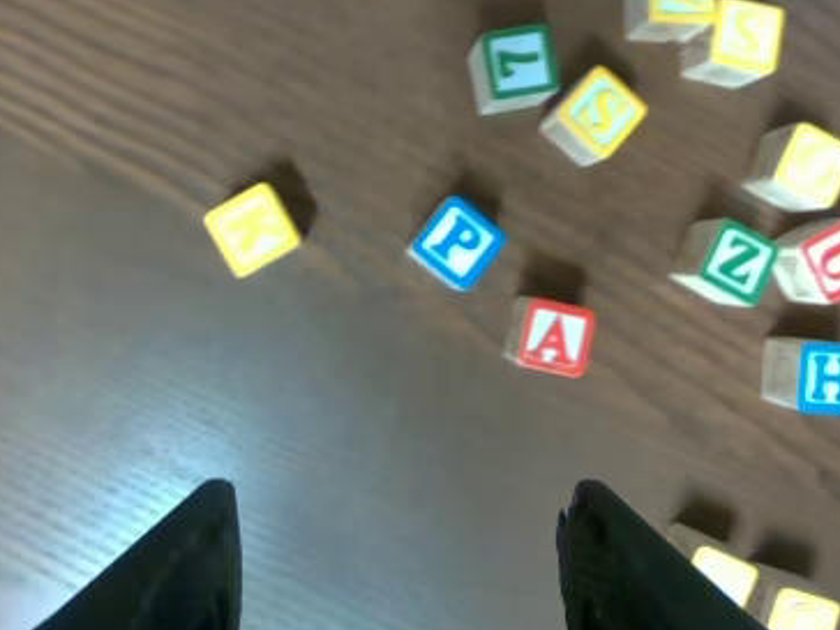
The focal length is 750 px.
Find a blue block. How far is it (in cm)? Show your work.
Location: (460, 243)
Opposite edges: (430, 221), (488, 267)
Apparent size = sqrt((488 - 430)^2 + (267 - 221)^2) = 74 px
Actual size: about 3.1 cm
Depth = focal length * actual size / apparent size = 750 * 3.1 / 74 = 31.4 cm
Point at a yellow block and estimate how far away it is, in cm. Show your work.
Location: (818, 158)
Opposite edges: (799, 198), (830, 136)
Apparent size = sqrt((830 - 799)^2 + (198 - 136)^2) = 69 px
Actual size: about 3.1 cm
Depth = focal length * actual size / apparent size = 750 * 3.1 / 69 = 33.7 cm
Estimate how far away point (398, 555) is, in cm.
34.8
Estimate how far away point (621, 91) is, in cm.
32.4
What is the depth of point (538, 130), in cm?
35.3
